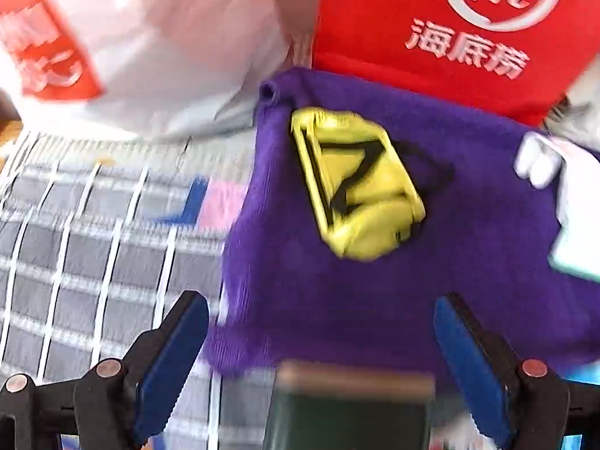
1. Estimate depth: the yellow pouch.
Approximately 8.6 inches.
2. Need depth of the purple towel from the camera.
Approximately 8.0 inches.
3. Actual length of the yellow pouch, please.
Approximately 4.1 inches.
